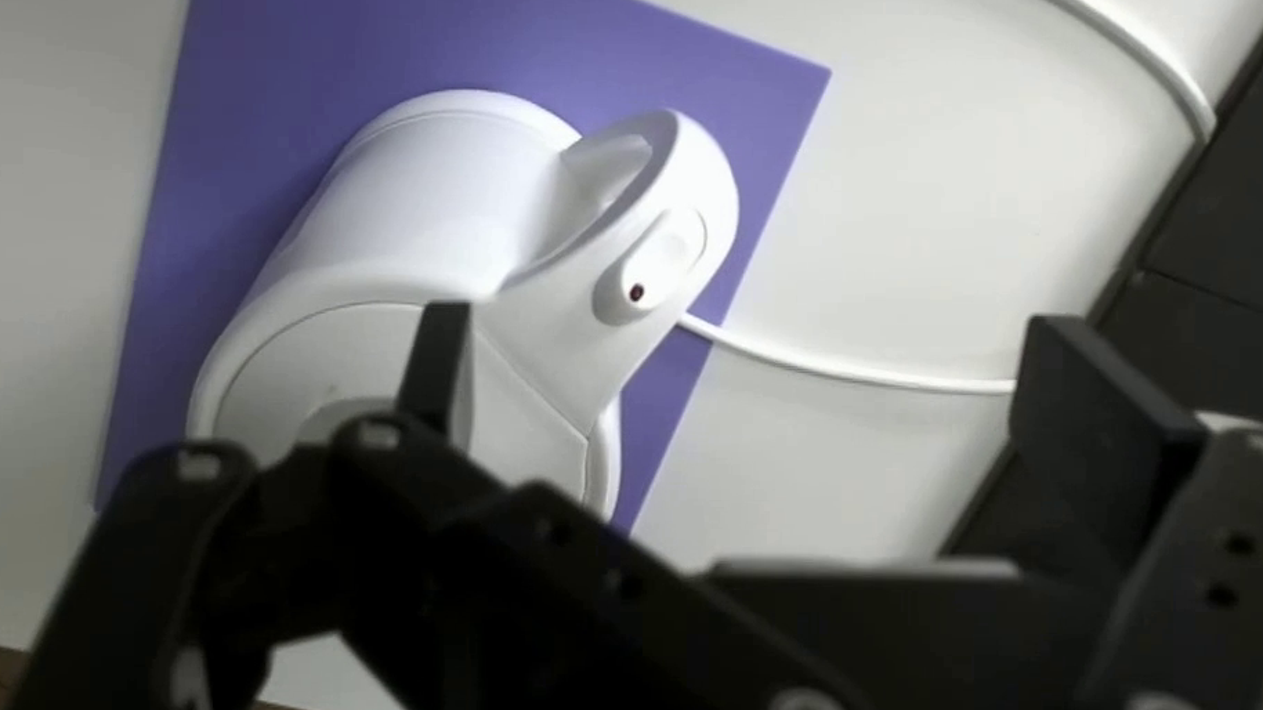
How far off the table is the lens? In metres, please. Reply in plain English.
The camera is at 0.414 m.
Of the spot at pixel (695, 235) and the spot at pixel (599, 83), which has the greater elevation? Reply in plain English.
It's the spot at pixel (695, 235).
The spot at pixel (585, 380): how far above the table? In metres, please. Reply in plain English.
Its height is 0.176 m.
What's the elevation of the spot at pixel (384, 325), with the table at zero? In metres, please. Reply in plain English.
It's 0.179 m up.
